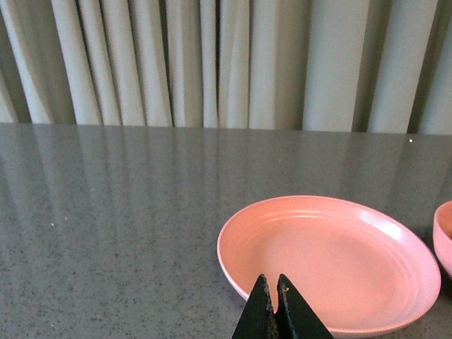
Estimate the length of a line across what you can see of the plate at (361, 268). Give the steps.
Real size ≈ 19.0 cm
Edge pixels: (228, 220), (432, 305)
Size in the image = sqrt((432 - 228)^2 + (305 - 220)^2) = 221 px
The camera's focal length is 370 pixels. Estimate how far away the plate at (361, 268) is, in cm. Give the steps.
Depth = focal length * real size / size in the image = 370 * 19.0 / 221 = 31.8 cm
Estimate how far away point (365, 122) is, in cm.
74.7
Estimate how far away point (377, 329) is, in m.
0.254
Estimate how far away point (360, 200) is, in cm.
47.8
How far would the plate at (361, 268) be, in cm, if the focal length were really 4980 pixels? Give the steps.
Depth = focal length * real size / size in the image = 4980 * 19.0 / 221 = 428.1 cm
